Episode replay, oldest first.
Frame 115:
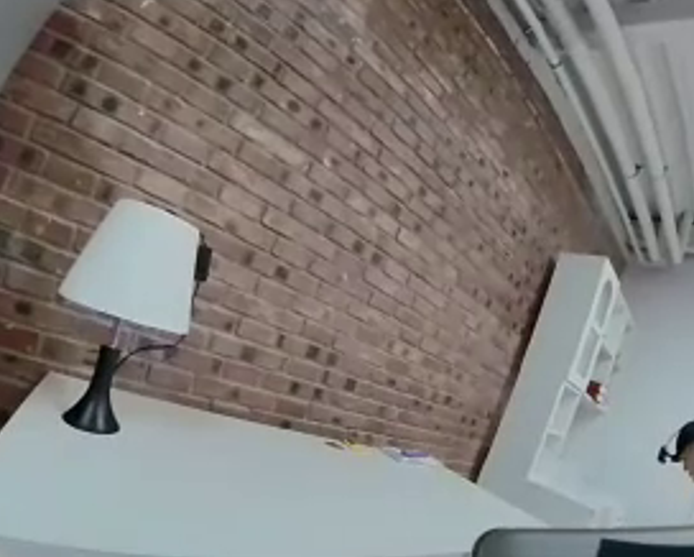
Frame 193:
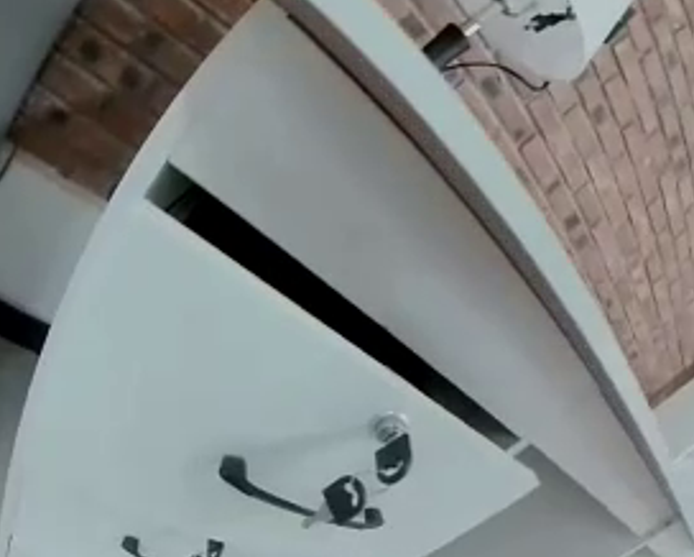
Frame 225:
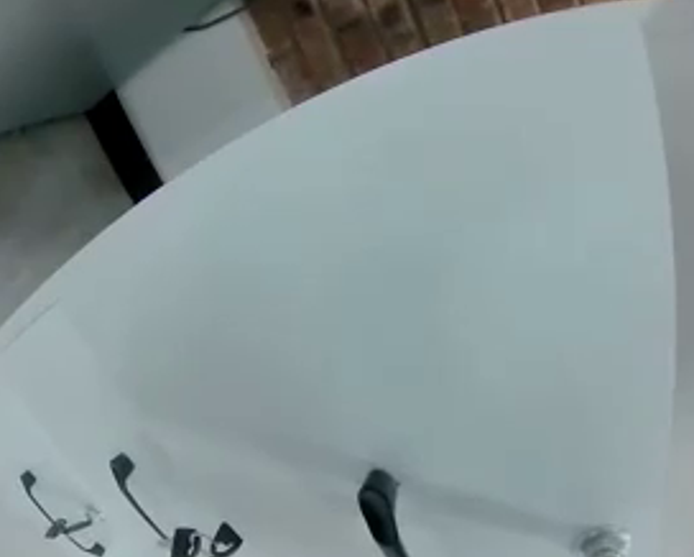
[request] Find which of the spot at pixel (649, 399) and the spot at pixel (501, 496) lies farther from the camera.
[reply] the spot at pixel (501, 496)
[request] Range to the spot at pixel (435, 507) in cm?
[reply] 11.4 cm
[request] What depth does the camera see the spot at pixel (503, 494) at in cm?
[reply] 10.2 cm
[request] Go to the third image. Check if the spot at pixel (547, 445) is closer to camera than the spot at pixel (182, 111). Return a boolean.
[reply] true
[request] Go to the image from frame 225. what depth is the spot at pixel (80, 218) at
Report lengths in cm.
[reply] 65.2 cm
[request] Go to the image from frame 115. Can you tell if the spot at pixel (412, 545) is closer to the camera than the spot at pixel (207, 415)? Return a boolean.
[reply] true
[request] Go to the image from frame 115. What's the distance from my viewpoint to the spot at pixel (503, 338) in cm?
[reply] 176.6 cm
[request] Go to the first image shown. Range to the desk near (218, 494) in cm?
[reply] 52.8 cm
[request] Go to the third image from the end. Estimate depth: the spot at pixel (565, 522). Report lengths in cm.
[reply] 127.9 cm
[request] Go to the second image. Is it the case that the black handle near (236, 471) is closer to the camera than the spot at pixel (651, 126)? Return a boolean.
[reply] true
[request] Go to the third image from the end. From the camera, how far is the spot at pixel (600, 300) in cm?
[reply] 172.5 cm
